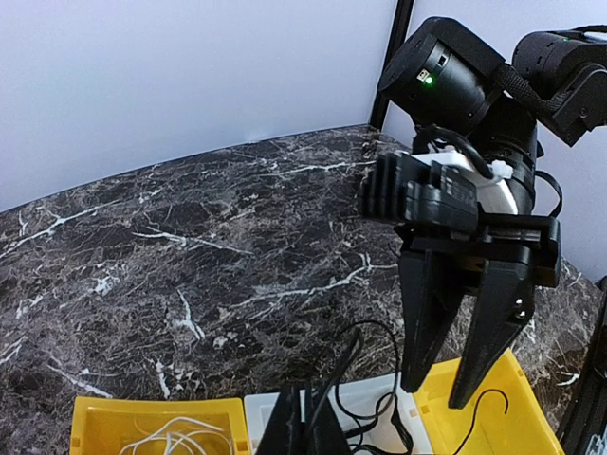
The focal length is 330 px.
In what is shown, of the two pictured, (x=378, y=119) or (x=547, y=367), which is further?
(x=378, y=119)

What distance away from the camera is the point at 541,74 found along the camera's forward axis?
0.152 metres

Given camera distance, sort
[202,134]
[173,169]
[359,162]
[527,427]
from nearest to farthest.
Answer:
[527,427] < [173,169] < [202,134] < [359,162]

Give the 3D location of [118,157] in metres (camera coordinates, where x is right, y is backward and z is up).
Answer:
(-0.324, -0.524, 0.129)

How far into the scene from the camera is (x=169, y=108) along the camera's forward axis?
1.746 ft

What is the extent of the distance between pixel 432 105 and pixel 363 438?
0.237 metres

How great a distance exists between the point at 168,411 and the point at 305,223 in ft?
1.101

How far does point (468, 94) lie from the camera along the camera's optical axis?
16.1cm

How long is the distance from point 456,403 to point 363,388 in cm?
8.6

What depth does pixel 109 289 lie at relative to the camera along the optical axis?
0.333 meters

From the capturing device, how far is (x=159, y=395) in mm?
253

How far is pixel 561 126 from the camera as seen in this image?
0.143 m

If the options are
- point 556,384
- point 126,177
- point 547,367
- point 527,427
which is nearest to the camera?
point 527,427

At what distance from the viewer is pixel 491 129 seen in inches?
7.06

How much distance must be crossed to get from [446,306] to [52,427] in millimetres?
341

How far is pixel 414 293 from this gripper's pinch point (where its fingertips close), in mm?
100

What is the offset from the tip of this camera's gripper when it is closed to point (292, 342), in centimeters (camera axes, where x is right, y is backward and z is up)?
(-0.5, -22.8, -6.2)

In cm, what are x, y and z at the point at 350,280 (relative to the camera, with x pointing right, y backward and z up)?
(6.8, -39.7, -6.4)

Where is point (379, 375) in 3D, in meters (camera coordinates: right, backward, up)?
(0.085, -0.300, -0.149)

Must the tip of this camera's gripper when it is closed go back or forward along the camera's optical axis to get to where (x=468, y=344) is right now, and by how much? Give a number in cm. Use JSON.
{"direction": "forward", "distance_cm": 4.5}

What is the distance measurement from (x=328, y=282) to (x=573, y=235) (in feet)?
1.896

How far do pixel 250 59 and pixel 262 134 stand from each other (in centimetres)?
17.6

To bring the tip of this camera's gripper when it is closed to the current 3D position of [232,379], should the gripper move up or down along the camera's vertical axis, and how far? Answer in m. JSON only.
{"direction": "down", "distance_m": 0.087}

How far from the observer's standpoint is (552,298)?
1.332ft

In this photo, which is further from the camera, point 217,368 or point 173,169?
point 173,169

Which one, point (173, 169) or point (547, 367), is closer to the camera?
point (547, 367)

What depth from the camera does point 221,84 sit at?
0.566m
